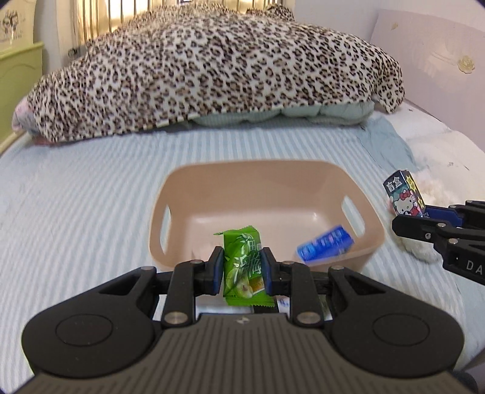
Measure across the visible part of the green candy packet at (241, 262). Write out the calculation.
Physical size ≈ 5.1 cm
Endpoints: (235, 229), (250, 306)
Size in the image = √((250 - 235)² + (306 - 229)²) = 78 px
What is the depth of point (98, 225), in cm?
37.6
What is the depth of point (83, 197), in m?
0.43
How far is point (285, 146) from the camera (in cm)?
63.1
